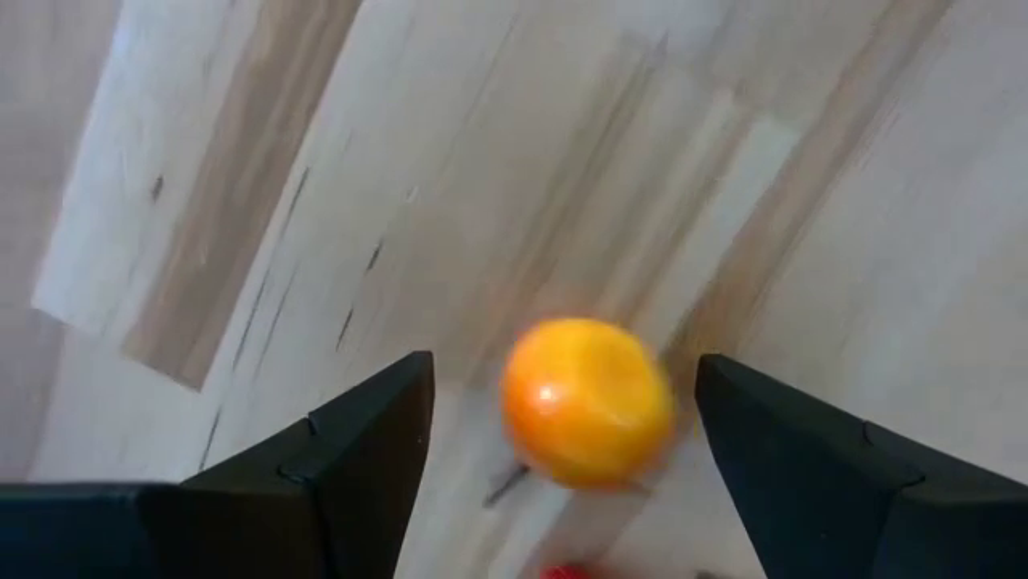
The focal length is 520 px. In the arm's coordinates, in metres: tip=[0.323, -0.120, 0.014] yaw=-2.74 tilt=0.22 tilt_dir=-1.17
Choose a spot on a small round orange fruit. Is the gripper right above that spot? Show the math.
Small round orange fruit: pixel (587, 401)
Spot straight below the gripper: (565, 384)
Error right in the image ≈ 0.002 m
Error up in the image ≈ 0.002 m
Image right, in the arm's axes = (cos(yaw), sin(yaw)) = (cos(-2.74), sin(-2.74)) = (-0.920, -0.391)
Image up, in the arm's axes = (-sin(yaw), cos(yaw)) = (0.391, -0.920)
Move = error right * image right + error up * image up = 0.002 * (-0.920, -0.391) + 0.002 * (0.391, -0.920) = (-0.001, -0.003) m
New position = tip + move = (0.323, -0.120) + (-0.001, -0.003) = (0.322, -0.123) m
Distance to move = sqrt((-0.001)^2 + (-0.003)^2) = 0.003 m
Lined up (within 0.02 m)? 0.003 < 0.02, so yes
